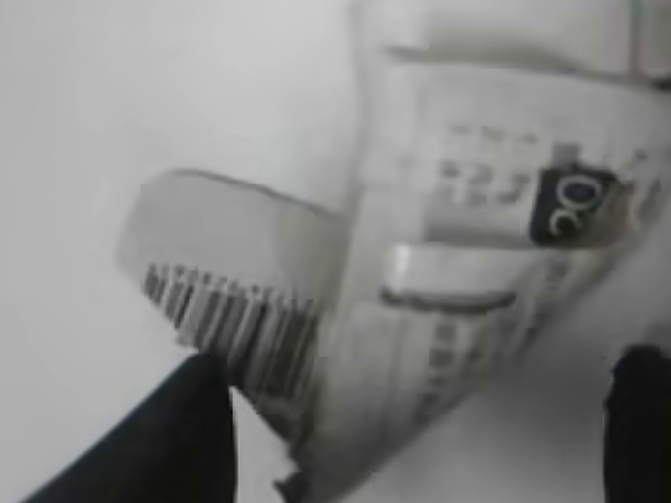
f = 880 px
Relative to the camera, the spot at (132, 426) sits at a depth of 9.9 centimeters.
The distance between the camera and the spot at (347, 146) comes out to 12.1 centimeters.
Between the waste paper at (484, 161) and the spot at (536, 318), the distance is 2.3 centimeters.
A string stretched from the spot at (289, 199) to the spot at (489, 303) would measure 3.1 centimeters.
The range from the camera to the waste paper at (484, 161) is 11.6 centimeters.
The distance from the spot at (42, 164) to the spot at (347, 146) is 4.4 centimeters.
Judging by eye, the spot at (42, 164) is 13.2 centimeters from the camera.
Seen from the camera, the spot at (489, 303) lies at a depth of 12.0 centimeters.
